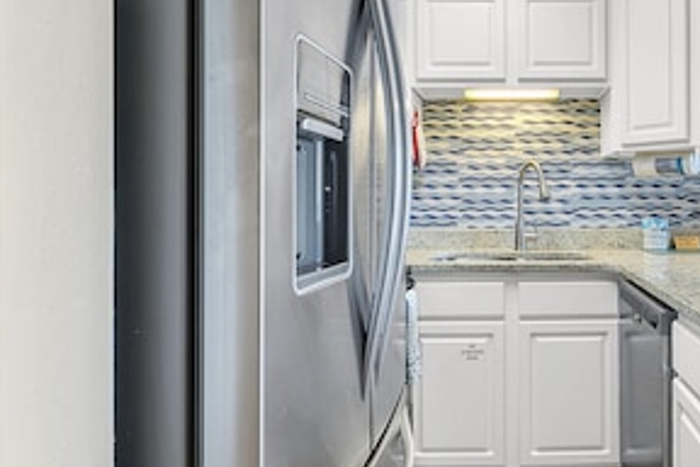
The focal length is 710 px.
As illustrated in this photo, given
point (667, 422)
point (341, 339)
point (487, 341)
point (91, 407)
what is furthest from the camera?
point (487, 341)

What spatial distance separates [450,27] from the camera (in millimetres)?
3247

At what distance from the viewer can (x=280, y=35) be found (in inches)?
32.3

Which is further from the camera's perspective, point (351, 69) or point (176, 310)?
point (351, 69)

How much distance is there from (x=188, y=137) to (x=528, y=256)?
268cm

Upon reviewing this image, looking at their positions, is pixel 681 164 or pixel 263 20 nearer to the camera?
pixel 263 20

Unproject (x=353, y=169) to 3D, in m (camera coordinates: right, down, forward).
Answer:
(0.01, -0.10, 1.08)

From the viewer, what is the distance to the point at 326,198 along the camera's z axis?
1.04m

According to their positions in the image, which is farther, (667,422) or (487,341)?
(487,341)

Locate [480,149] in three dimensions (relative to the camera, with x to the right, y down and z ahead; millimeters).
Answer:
(666, -423, 3525)

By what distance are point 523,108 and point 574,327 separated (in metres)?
1.25

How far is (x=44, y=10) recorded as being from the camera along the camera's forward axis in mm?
664

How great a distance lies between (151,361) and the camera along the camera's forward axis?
0.76 meters

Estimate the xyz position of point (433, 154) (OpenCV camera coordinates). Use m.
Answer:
(0.44, -0.40, 3.58)

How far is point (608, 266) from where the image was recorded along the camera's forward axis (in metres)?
2.65

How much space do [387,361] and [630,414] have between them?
1.44m

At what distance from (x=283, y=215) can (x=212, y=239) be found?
95 mm

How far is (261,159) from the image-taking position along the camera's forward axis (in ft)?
2.58

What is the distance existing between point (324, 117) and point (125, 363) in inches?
15.2

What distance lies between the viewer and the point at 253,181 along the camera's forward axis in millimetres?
783

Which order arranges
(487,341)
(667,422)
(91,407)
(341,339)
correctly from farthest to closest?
(487,341)
(667,422)
(341,339)
(91,407)

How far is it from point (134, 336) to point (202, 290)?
81 mm

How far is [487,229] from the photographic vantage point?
3513mm
